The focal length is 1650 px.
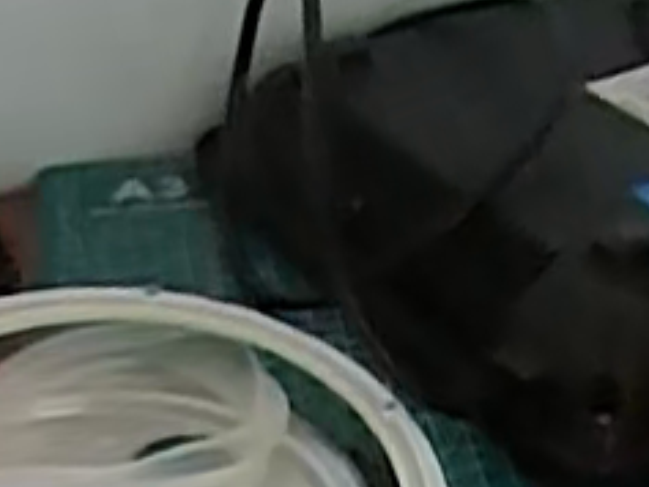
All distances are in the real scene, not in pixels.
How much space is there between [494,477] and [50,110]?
0.264 m

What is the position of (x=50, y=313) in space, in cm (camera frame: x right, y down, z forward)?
(-9.0, 2.3, 55.5)

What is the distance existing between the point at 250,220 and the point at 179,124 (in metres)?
0.079

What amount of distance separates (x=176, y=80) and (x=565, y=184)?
17.8cm

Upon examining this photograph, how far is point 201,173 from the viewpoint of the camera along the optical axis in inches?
26.89

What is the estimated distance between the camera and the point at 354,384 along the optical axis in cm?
52.8

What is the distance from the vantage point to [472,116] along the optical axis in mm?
742

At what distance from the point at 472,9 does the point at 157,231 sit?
16.4 centimetres

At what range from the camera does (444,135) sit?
0.736 m

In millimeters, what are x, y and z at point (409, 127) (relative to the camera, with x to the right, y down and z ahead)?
(37, -51, 719)

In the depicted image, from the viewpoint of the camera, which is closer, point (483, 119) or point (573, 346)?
point (573, 346)

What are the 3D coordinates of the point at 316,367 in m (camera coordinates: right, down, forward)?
(-0.003, 0.041, 0.539)

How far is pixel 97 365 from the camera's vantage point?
565 millimetres

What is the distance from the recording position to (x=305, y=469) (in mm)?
522

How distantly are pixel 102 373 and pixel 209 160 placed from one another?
0.139m

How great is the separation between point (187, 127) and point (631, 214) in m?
0.247

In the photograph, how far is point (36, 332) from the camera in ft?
1.841

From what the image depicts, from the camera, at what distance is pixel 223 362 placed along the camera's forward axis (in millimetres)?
560

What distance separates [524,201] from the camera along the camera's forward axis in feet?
1.824

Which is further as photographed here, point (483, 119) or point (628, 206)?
point (483, 119)

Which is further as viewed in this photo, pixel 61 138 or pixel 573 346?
pixel 61 138
